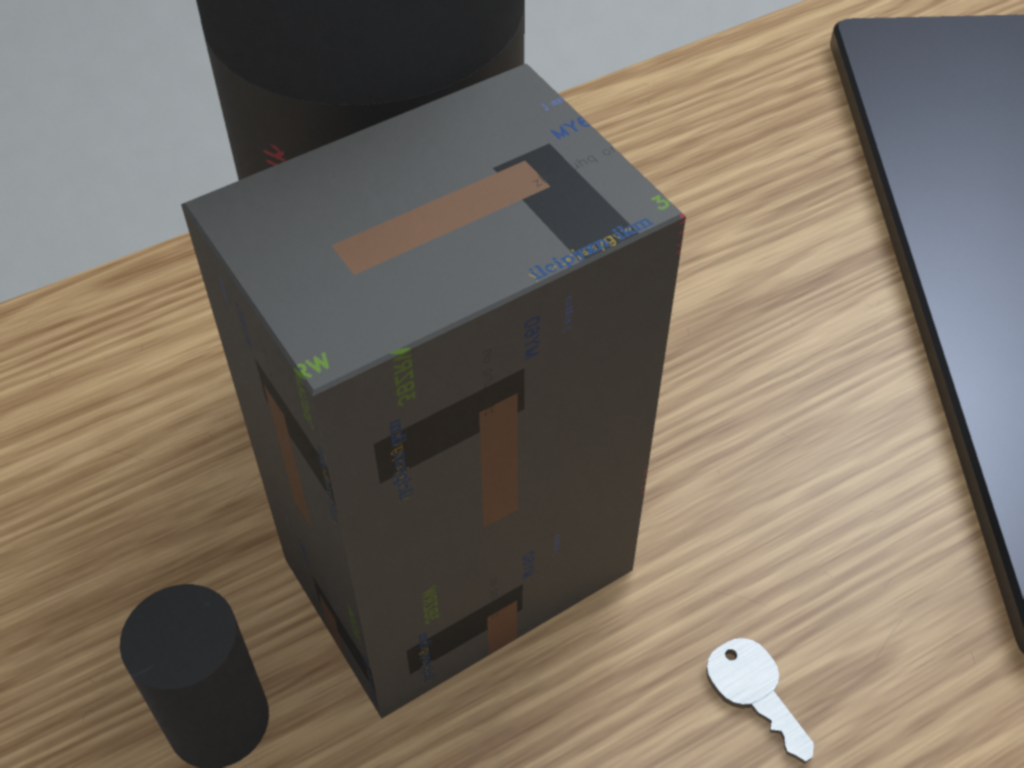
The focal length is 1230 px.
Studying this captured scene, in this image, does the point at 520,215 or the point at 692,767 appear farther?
the point at 692,767

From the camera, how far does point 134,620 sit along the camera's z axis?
33.0 cm

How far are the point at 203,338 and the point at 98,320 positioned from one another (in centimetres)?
4.3

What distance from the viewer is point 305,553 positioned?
355 mm

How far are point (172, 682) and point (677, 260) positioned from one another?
16.9 centimetres

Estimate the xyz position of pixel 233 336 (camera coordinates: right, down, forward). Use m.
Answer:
(-0.067, -0.011, 0.296)

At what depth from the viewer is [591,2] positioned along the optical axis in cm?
205.4

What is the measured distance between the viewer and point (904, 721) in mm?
370

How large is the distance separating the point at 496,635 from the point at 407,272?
151 mm

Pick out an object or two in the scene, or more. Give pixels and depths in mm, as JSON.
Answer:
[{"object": "box", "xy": [447, 369], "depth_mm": 264}]

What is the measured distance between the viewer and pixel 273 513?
37.8cm

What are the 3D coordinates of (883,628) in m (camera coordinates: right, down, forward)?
(0.118, 0.077, 0.389)

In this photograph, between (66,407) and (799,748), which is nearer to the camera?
(799,748)

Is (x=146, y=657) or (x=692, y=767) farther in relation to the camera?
(x=692, y=767)

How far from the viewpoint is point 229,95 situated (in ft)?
1.07

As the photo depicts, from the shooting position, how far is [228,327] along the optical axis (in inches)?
11.68

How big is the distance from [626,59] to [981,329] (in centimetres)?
158.9

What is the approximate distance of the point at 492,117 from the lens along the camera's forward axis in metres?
0.30
